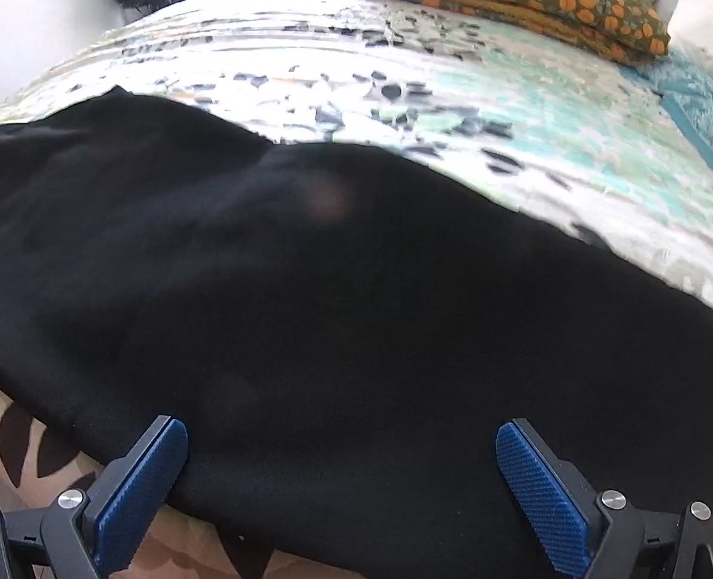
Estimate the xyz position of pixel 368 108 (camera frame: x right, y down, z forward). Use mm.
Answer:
(11, -154, 284)

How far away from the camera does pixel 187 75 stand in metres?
0.340

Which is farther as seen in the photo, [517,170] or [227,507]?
[517,170]

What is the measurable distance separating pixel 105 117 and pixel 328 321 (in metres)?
0.262

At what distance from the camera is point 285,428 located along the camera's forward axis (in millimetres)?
107

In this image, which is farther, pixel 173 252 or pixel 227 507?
pixel 173 252

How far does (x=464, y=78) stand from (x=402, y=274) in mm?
366

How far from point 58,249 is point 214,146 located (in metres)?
0.109

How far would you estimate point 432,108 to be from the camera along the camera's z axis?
0.971 feet

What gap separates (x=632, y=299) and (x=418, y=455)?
0.128m

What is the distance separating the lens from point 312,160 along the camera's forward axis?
175mm

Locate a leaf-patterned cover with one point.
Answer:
(394, 84)

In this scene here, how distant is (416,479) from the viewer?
0.101 meters

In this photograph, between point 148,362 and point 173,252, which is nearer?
point 148,362

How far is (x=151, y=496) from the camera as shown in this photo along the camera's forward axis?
0.246ft

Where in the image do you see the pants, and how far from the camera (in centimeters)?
(335,293), 13.5 centimeters

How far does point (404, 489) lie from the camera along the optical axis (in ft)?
0.325

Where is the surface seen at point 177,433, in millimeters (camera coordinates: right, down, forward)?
(-55, 44, 97)

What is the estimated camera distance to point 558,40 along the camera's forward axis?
0.712 metres
